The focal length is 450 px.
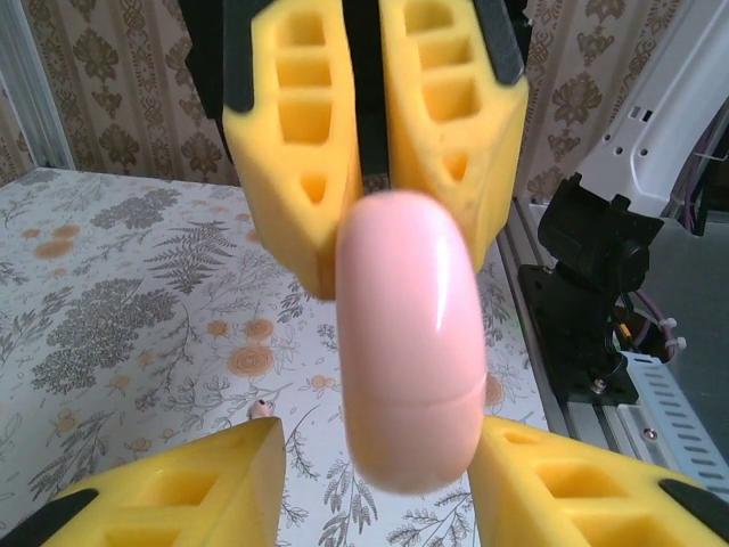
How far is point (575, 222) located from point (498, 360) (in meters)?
0.141

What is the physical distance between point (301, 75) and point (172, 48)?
2.205 feet

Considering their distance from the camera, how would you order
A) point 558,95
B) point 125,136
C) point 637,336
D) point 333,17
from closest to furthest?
point 333,17
point 637,336
point 558,95
point 125,136

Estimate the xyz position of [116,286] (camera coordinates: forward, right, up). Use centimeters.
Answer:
(46.5, -26.5, -1.3)

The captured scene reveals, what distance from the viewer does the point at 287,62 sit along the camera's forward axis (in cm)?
8.9

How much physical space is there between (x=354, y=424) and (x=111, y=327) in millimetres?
422

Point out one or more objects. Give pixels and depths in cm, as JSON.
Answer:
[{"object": "metal rail", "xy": [616, 425], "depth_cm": 36.3}, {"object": "case", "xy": [410, 343], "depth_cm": 6.3}]

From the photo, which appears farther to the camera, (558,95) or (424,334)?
(558,95)

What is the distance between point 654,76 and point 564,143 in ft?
1.153

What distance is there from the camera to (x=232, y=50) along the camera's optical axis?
0.091 m

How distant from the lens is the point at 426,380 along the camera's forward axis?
0.063 m

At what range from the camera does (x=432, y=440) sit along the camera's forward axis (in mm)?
65

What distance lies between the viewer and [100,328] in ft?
1.352

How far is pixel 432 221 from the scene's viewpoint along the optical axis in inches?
2.75

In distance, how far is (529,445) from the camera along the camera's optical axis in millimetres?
73

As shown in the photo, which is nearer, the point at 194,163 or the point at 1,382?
the point at 1,382

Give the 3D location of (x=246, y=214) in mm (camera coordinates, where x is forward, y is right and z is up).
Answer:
(609, -167, 81)

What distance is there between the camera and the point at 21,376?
362 mm
